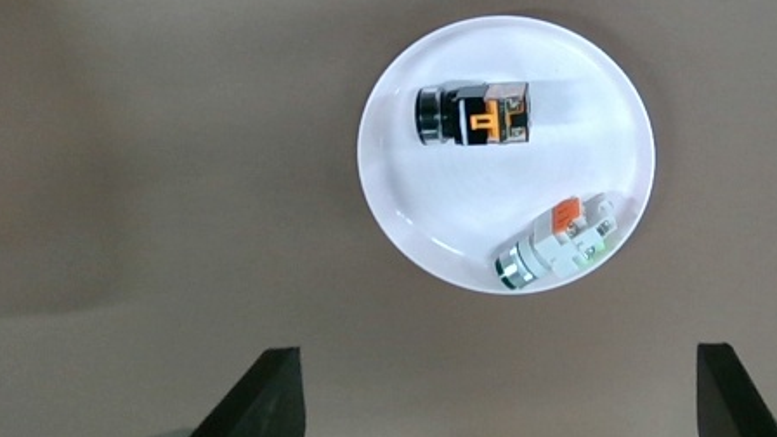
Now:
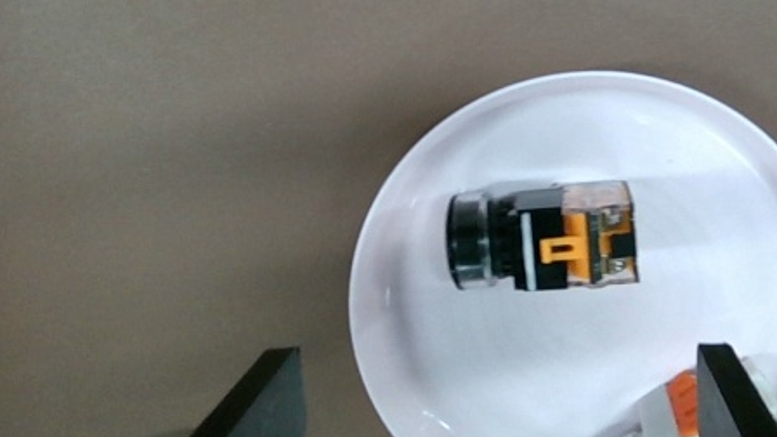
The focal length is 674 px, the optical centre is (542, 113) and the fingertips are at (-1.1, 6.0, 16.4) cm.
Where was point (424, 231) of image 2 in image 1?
[403, 109]
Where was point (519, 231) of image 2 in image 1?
[458, 110]
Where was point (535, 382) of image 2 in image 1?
[471, 204]
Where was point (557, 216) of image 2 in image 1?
[480, 102]
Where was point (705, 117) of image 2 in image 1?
[577, 45]
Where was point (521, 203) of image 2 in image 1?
[460, 94]
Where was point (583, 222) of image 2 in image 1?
[495, 106]
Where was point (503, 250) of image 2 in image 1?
[449, 122]
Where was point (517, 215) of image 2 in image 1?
[457, 101]
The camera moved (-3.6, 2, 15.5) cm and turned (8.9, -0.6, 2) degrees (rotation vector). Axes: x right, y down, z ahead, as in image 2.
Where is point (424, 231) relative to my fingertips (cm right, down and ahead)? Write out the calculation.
Same point in image 1: (403, 109)
Lens distortion: small, but there's too little parallax to triangulate reliably
Estimated depth: about 26.0 cm
Right of the camera = (x - centre x) * depth / focal length = (424 - 542) * 26.0 / 674 = -4.6 cm
Down from the camera = (y - centre y) * depth / focal length = (231 - 113) * 26.0 / 674 = 4.6 cm
From the fingertips = (right, down, depth) - fingertips = (-4.6, 4.6, 26.0) - (-1.1, 6.0, 16.4) = (-3.5, -1.4, 9.6) cm
Between the fingers? no
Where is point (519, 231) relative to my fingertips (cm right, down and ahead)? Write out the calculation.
Same point in image 1: (458, 110)
Lens distortion: small
With the camera's turn undone = (458, 110) rotated by (-8.9, 0.6, -2) degrees = (466, 218)
Disparity in x = 466 - 519 = -53 px
Pixels from centre = 466 - 542 = -76 px
Depth = (focal length * move right - pixels from centre * move ahead) / disparity = (674 * (-3.6) - (-76) * 15.5) / (-53) = (-2426.4 - (-1178)) / (-53) = -1248.4 / (-53) = 23.6 cm
Right of the camera = (x - centre x) * depth / focal length = (519 - 542) * 23.6 / 674 = -0.8 cm
Down from the camera = (y - centre y) * depth / focal length = (231 - 113) * 23.6 / 674 = 4.1 cm
From the fingertips = (right, down, depth) - fingertips = (-0.8, 4.1, 23.6) - (-1.1, 6.0, 16.4) = (0.3, -1.9, 7.2) cm
Between the fingers? no
